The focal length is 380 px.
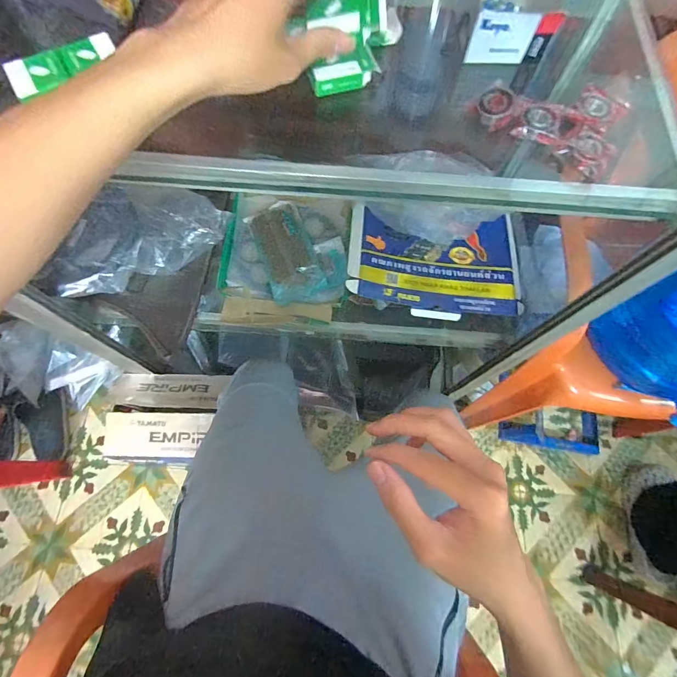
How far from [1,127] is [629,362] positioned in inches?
31.18

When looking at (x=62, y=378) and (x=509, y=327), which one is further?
(x=62, y=378)

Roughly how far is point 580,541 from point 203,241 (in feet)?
3.635

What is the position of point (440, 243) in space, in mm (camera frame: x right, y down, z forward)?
(182, -169, 681)

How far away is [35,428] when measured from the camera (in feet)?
3.178

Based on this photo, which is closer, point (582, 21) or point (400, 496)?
point (400, 496)

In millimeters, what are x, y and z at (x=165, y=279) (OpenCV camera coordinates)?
(-316, -108, 695)

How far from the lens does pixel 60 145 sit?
0.739 feet

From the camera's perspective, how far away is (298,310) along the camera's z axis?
0.668 metres

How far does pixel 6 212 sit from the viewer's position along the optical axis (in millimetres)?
214

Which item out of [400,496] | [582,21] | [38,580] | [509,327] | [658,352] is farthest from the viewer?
[38,580]

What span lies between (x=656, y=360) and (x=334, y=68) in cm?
60.9

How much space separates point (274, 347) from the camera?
36.87 inches

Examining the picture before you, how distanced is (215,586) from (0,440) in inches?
34.21

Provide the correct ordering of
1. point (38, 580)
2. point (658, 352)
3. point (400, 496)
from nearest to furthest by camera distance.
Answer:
point (400, 496) → point (658, 352) → point (38, 580)

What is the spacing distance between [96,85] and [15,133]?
0.054m

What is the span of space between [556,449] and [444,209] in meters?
0.748

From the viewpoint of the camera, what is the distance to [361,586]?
1.449 feet

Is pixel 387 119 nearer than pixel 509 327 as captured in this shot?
Yes

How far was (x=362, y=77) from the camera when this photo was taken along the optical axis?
361mm

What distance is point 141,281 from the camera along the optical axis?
0.679 m

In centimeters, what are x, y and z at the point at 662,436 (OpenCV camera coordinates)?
(87.4, 26.6, 102.8)

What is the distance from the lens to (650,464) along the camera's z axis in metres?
0.981
